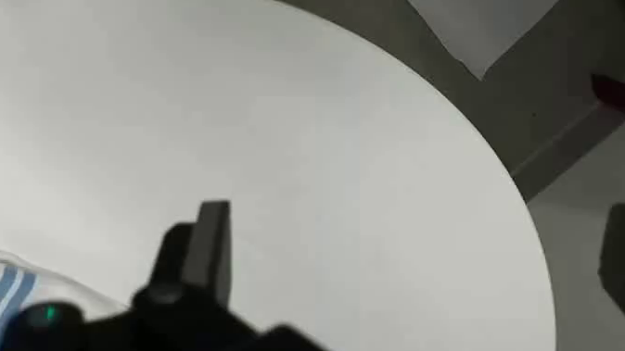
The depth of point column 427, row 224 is 61.0 cm.
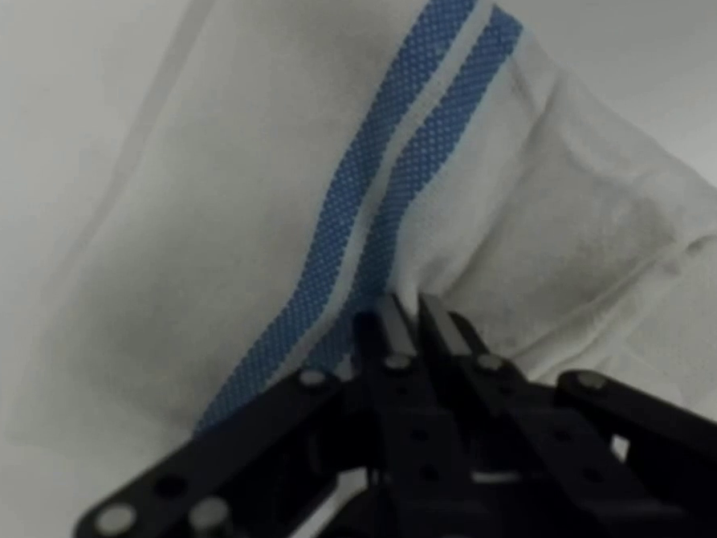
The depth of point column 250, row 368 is 17.1 cm.
